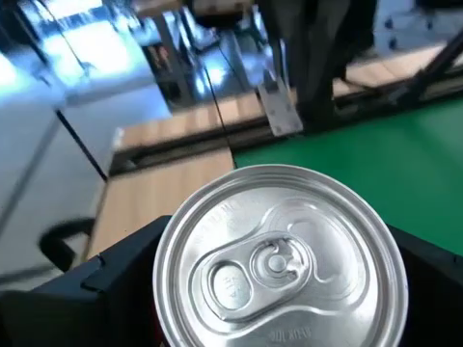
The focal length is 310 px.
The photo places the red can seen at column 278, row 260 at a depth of 7.7 centimetres.
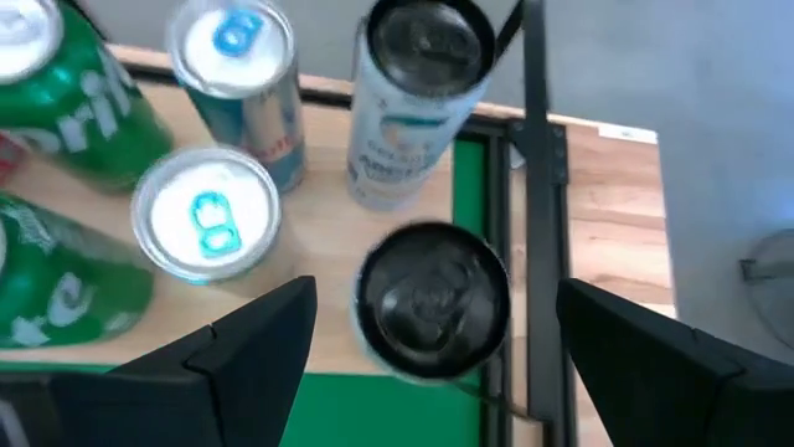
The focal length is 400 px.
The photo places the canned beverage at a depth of 13.4 centimetres.
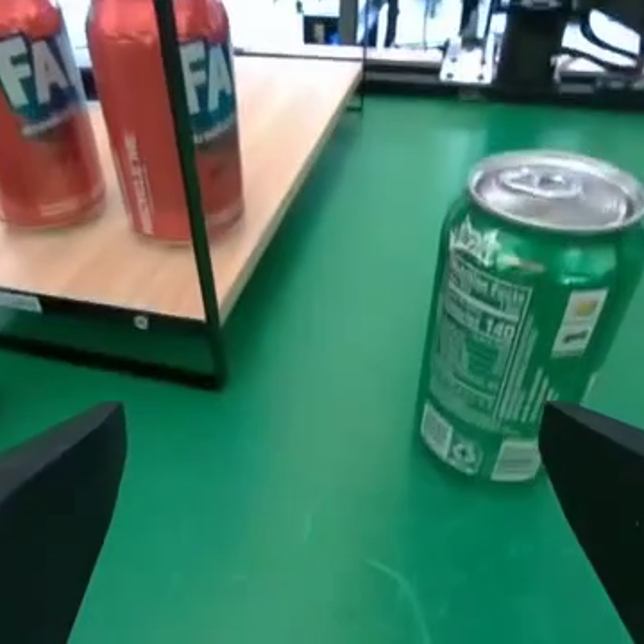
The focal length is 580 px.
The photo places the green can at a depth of 18.3 centimetres.
